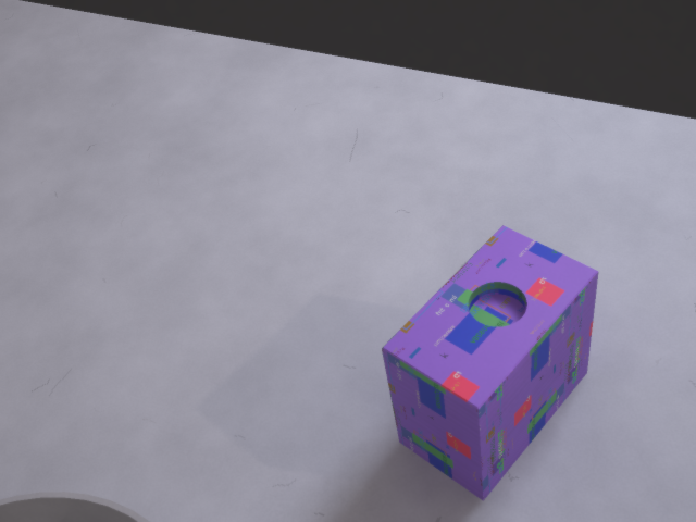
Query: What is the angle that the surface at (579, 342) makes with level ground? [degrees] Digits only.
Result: 90
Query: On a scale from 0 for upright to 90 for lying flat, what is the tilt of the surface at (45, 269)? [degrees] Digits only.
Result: 90
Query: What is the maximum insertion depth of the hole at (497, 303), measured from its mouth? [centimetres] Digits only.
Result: 0.7
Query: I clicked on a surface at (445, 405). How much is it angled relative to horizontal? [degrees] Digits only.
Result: 90
